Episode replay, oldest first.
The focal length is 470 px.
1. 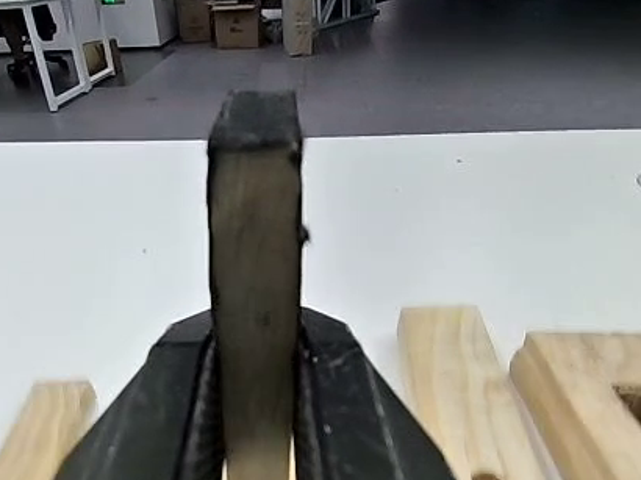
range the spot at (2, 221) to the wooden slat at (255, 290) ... 37.4 cm.
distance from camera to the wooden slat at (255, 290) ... 6.8 cm.
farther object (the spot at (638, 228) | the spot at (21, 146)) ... The spot at (21, 146).
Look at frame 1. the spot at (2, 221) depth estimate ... 35.3 cm.
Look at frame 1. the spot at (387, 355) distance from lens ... 23.1 cm.
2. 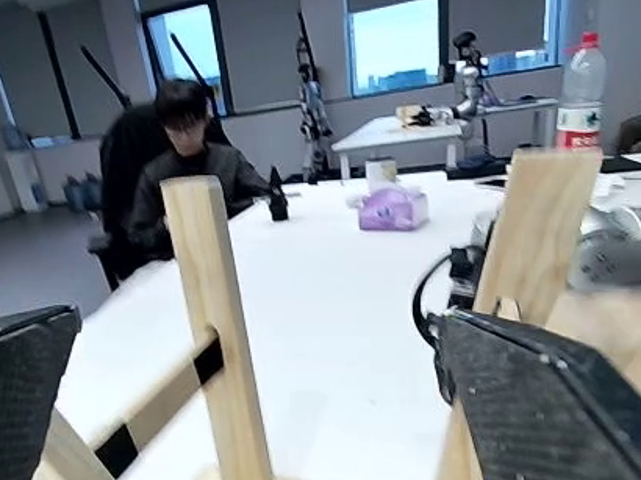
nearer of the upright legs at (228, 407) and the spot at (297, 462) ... The upright legs at (228, 407).
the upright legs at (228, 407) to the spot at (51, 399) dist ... 22.8 cm.
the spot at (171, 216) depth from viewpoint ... 27.3 cm.
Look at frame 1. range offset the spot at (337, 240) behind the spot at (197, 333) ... 25.2 cm.
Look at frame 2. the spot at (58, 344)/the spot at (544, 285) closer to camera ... The spot at (58, 344).
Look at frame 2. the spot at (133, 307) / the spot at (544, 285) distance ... 64.3 cm.
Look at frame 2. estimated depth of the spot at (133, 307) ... 73.3 cm.
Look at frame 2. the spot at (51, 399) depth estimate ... 8.1 cm.
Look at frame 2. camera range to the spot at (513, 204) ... 24.8 cm.
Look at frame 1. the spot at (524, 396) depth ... 20.4 cm.
